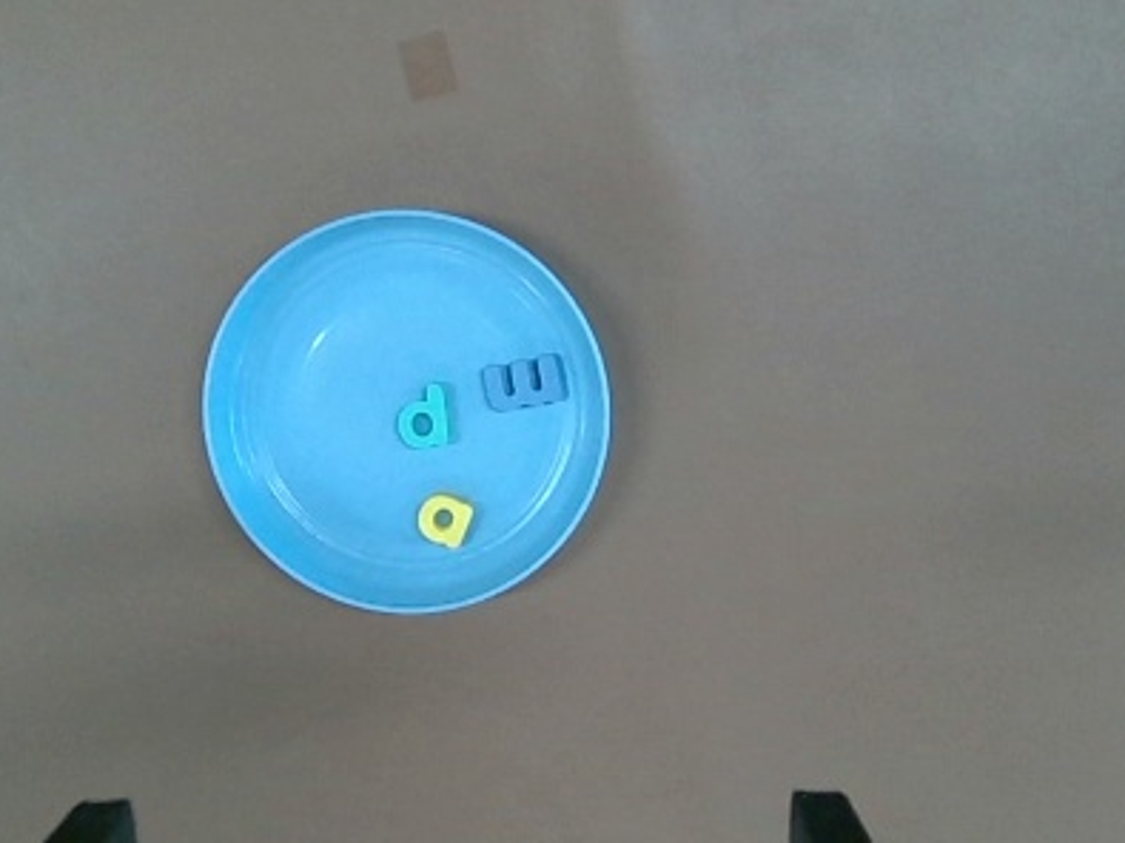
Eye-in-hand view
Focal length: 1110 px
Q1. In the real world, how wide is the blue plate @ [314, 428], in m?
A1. Roughly 0.197 meters.

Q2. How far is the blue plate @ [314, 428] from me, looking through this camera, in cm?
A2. Roughly 55.5 centimeters.

